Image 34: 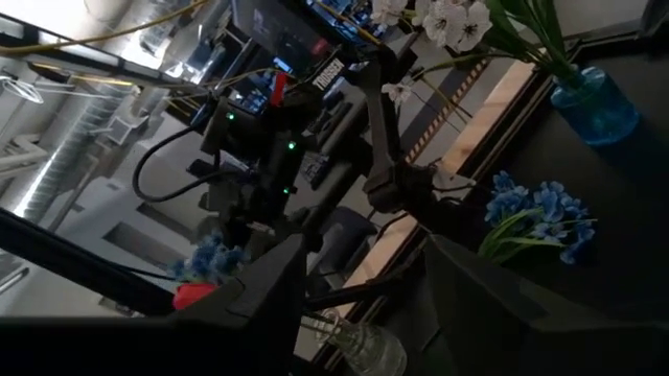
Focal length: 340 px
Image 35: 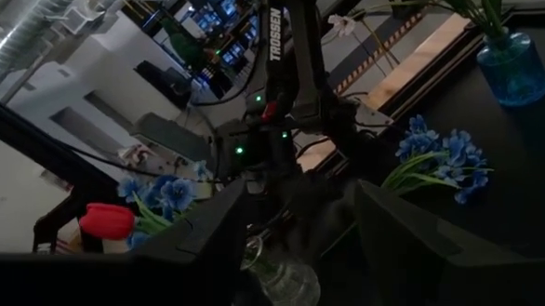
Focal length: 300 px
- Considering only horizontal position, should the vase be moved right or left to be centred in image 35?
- left
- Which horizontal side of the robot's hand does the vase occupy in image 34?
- right
